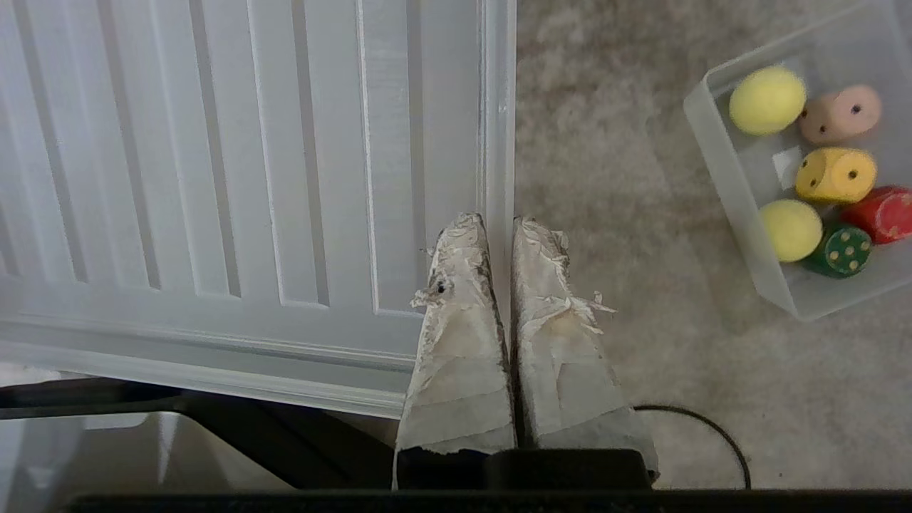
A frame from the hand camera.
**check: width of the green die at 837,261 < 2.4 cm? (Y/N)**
N

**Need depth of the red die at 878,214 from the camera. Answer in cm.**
45.2 cm

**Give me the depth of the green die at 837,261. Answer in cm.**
45.7 cm

